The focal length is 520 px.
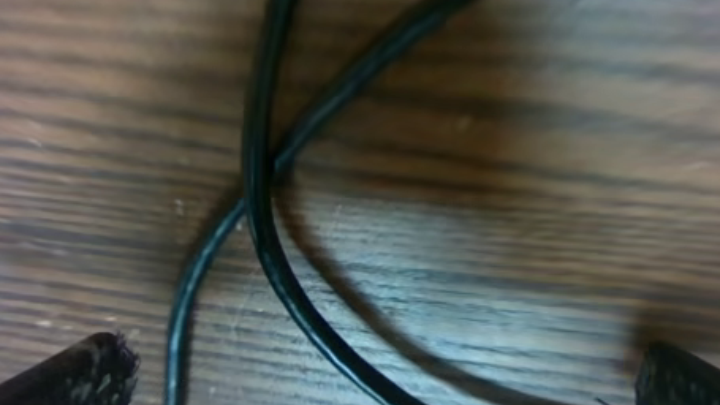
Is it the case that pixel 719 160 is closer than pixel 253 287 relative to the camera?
Yes

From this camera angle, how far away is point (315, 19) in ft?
0.296

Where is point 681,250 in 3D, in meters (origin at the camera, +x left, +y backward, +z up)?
(-0.060, -0.093, -0.009)

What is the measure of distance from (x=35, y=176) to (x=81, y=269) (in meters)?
0.022

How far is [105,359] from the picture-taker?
0.292 feet

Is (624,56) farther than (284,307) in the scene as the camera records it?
No

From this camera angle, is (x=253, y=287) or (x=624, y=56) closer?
(x=624, y=56)

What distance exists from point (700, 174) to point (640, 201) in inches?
0.44

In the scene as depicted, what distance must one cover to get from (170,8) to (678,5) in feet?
0.291

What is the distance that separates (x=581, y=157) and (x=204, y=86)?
71 mm

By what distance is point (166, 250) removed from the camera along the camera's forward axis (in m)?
0.111

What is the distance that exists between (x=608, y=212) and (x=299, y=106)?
0.061 meters

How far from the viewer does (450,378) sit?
0.362 ft

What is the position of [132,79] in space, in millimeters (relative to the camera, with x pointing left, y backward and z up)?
(44, -100, 24)

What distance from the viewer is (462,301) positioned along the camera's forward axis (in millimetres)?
104

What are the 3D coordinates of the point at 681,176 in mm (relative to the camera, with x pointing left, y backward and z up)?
(-58, -89, 5)

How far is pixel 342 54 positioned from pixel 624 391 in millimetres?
89

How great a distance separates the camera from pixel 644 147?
88mm

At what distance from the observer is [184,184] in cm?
10.5

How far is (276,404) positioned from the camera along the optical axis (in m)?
0.120

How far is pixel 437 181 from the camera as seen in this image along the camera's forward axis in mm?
96
